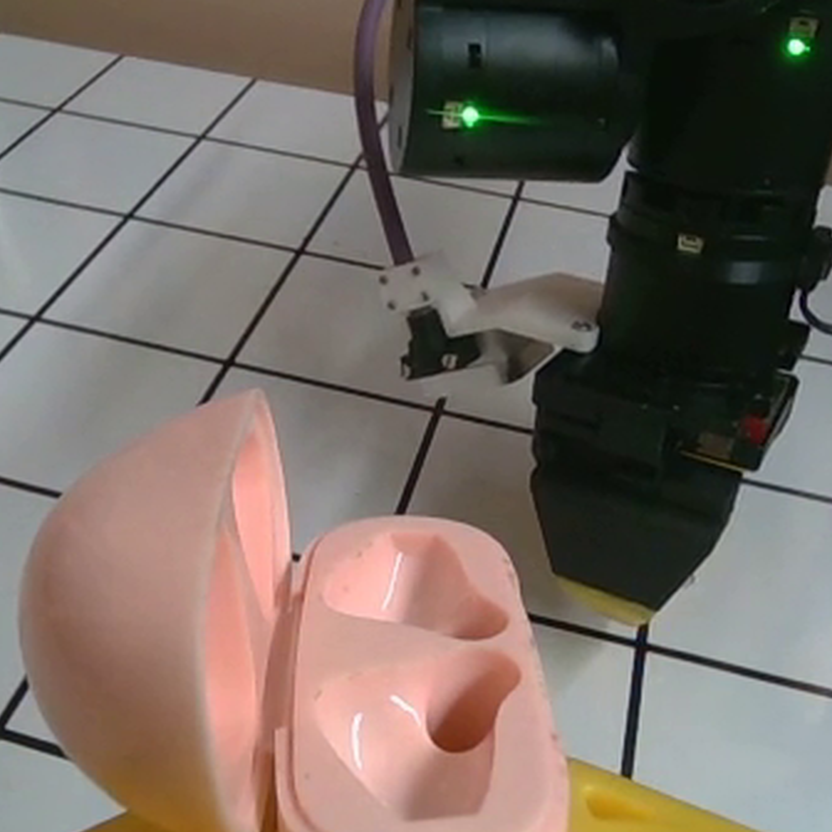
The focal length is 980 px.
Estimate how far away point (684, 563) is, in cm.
29.9
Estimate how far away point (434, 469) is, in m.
0.414
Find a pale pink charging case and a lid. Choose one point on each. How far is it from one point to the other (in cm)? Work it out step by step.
Pale pink charging case: pixel (375, 694), depth: about 7.7 cm
Lid: pixel (154, 590), depth: about 6.4 cm
Offset across the image: about 1.7 cm
Depth offset = 7.7 - 6.4 = 1.3 cm
Distance = sqrt(offset across the image^2 + depth offset^2) = sqrt(1.7^2 + 1.3^2) = 2.1 cm
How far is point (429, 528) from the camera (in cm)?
9.5
